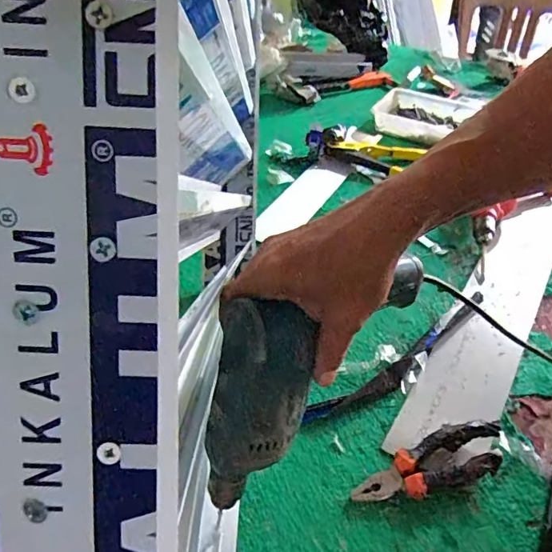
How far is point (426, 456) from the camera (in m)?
0.513
